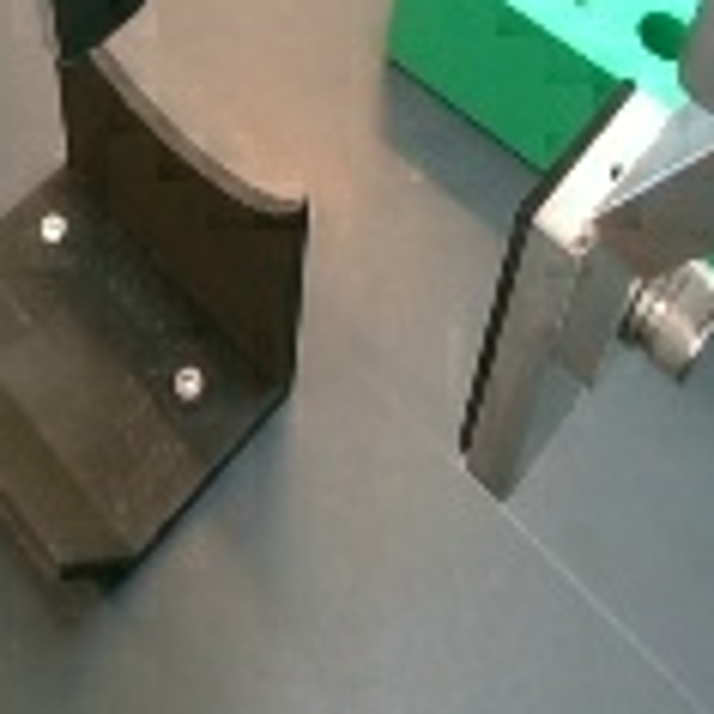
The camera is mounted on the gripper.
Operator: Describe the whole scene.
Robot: A dark bracket with a curved upright wall and two shiny screws sits on the left of a grey surface. On the right is a metal gripper finger with a dark ridged edge, and a green block lies behind it. A thin pale line runs across the surface at the lower right.
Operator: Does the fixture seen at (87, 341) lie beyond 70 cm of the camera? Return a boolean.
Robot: false
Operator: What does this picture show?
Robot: It shows a close view of a grey work surface with a dark screwed-down bracket, a metal gripper finger and part of a green block.
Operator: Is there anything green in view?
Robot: Yes, there is a green block with a hole in it near the top right.
